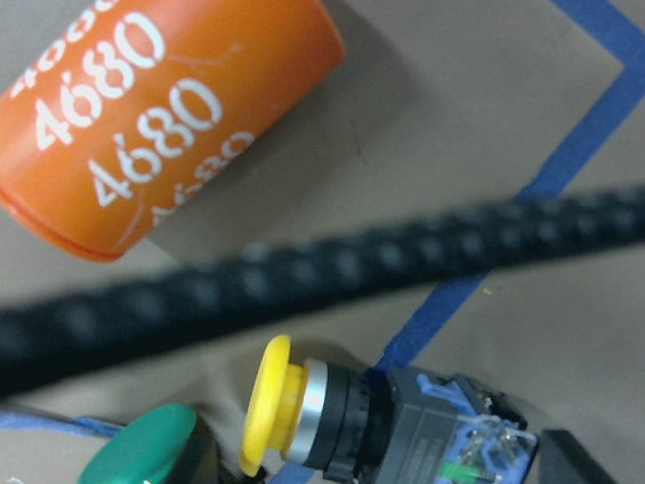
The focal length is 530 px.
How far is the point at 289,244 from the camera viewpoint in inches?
6.38

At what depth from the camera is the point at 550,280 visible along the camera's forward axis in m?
0.162

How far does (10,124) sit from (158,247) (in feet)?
0.189

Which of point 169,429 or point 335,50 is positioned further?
point 169,429

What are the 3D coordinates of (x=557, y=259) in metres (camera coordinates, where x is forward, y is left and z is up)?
(0.161, -0.072, -0.005)

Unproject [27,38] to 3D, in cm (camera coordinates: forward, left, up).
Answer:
(15.5, 8.5, 5.9)

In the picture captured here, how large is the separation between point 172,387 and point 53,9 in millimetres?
118

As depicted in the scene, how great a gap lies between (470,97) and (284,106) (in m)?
0.059

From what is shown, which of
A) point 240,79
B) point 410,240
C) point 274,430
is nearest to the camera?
point 240,79

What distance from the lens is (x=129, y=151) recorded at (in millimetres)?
114

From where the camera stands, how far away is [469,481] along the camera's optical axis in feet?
0.463

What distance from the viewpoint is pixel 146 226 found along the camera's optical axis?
0.426 feet

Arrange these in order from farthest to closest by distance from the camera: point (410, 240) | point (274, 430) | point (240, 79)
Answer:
point (410, 240) > point (274, 430) > point (240, 79)

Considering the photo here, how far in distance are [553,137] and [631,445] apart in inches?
4.11

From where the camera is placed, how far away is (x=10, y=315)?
0.532 ft

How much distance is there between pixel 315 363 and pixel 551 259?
79 mm

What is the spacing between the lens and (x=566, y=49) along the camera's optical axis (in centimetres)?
15.1

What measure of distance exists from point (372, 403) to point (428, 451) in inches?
0.77

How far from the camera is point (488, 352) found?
0.166 m

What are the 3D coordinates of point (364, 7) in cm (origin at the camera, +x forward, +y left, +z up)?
(15.1, -1.2, 6.6)

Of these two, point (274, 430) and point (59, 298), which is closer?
point (274, 430)

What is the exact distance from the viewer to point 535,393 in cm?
16.8
